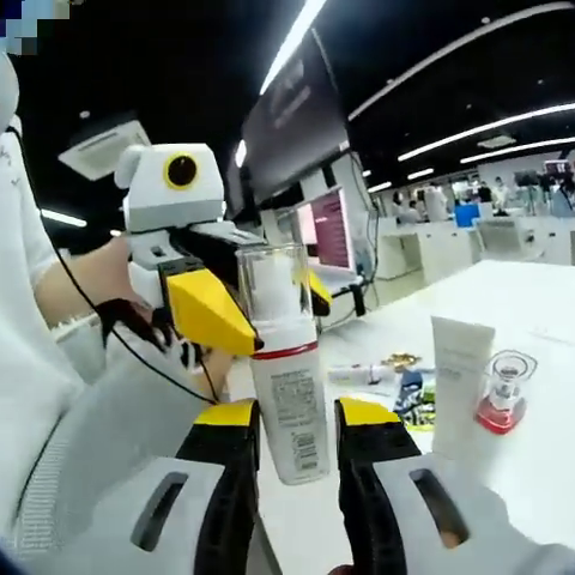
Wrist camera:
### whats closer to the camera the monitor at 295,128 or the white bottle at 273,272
white bottle

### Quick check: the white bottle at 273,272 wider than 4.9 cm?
no

